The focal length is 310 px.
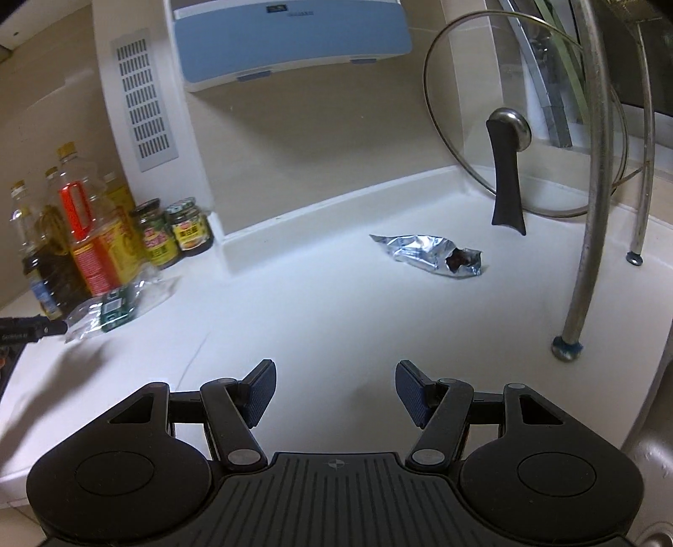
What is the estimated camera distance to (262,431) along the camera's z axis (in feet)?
0.71

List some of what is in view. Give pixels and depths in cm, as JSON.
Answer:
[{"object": "white worktop", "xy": [336, 294], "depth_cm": 35.0}, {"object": "black handle", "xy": [509, 168], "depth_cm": 34.7}, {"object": "slotted vent panel", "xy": [142, 105], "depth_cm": 44.1}, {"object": "foil wrapper", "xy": [427, 254], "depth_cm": 34.5}]

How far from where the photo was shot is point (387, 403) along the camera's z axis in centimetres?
21.9

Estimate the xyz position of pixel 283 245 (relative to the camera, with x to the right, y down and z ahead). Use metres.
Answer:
(-0.072, -0.065, 0.445)

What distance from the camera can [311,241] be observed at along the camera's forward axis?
1.513ft

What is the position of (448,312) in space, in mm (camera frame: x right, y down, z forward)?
(111, 21, 288)

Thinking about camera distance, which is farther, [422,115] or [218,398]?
[422,115]

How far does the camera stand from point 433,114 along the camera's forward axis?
0.46 m

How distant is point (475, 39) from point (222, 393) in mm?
618

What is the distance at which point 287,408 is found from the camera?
23.2 cm

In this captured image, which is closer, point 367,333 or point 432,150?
point 367,333

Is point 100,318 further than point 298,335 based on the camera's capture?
Yes

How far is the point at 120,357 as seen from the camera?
0.33m

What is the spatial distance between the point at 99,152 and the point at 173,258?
0.29 meters

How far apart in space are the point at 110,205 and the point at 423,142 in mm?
557

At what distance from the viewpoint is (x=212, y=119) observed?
33.8cm

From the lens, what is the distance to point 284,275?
412 millimetres

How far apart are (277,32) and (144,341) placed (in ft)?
1.34
